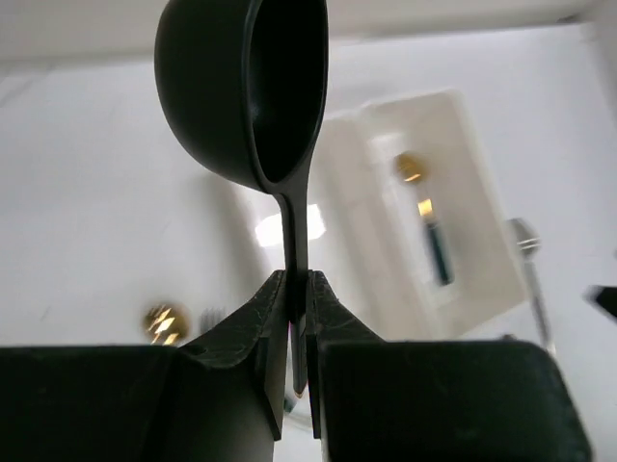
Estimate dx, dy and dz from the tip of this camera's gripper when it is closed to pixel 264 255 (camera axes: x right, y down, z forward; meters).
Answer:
(-0.047, 0.005, 0.275)

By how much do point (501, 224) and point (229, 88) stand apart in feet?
1.38

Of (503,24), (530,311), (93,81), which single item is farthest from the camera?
(503,24)

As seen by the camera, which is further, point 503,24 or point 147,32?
point 503,24

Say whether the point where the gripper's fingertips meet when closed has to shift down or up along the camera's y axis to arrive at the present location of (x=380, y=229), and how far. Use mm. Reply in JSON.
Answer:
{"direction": "up", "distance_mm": 24}

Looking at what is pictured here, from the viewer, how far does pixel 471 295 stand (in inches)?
19.47

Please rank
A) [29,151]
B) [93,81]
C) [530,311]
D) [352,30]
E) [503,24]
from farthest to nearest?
[503,24] → [530,311] → [352,30] → [93,81] → [29,151]

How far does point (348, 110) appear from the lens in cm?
38.1

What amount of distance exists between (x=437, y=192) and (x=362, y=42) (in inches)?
8.87

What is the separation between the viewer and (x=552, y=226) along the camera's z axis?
56.6 centimetres

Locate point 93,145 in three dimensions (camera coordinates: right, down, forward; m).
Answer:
(-0.227, -0.095, 0.390)

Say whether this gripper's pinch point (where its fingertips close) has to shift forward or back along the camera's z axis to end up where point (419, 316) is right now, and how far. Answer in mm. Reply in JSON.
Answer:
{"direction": "forward", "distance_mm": 242}

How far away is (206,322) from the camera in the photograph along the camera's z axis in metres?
0.40

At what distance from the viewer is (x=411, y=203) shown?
19.24 inches

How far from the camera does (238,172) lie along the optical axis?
0.10 metres

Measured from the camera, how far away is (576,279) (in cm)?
56.8

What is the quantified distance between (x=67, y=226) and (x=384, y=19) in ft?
1.52

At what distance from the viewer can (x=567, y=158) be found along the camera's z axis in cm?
59.3

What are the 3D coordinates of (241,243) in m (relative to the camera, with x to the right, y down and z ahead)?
(-0.078, 0.007, 0.423)

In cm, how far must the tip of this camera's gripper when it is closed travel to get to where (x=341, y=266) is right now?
30.4

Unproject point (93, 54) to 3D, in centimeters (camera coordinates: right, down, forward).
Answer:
(-23.4, -19.6, 40.0)

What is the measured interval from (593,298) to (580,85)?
0.56 m

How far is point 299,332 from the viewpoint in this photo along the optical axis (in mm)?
135

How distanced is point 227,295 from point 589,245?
1.829 ft

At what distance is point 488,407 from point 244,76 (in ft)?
0.27

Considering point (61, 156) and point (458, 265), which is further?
point (458, 265)
